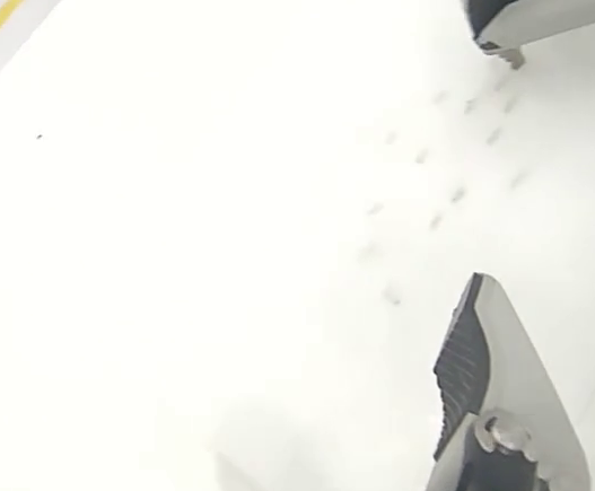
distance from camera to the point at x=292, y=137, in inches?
11.0
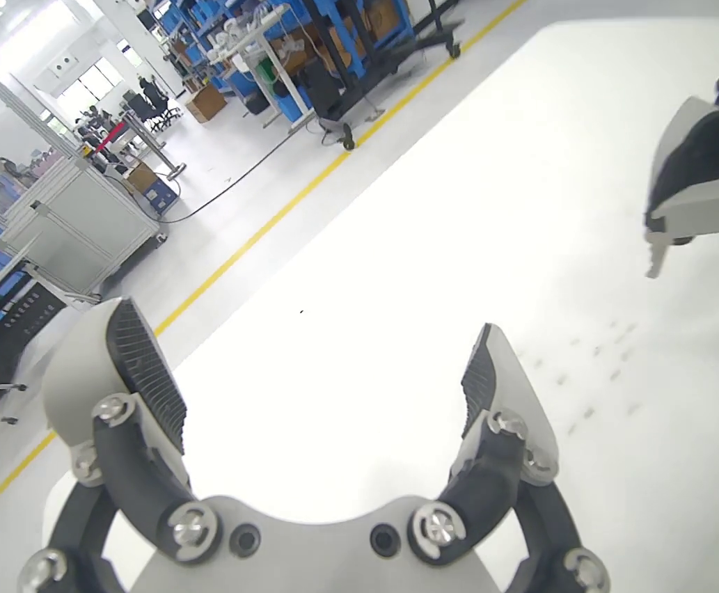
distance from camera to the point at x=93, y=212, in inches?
95.0
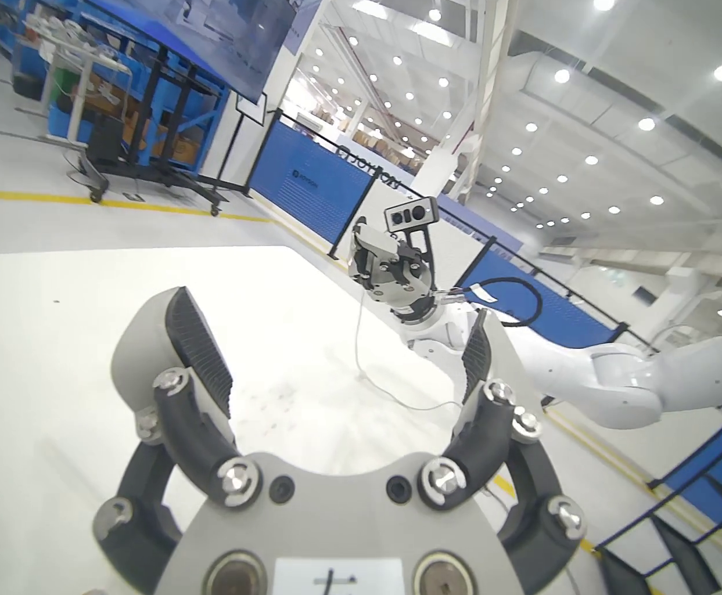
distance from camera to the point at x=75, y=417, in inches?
7.7
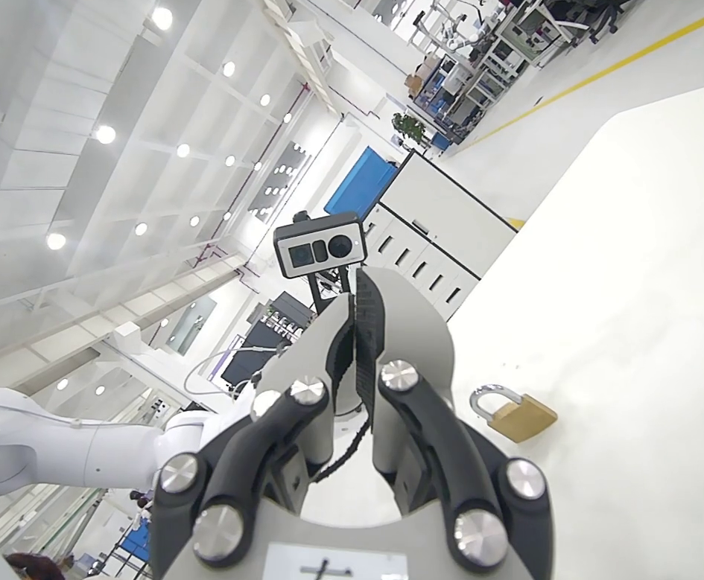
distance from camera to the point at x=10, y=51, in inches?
95.7
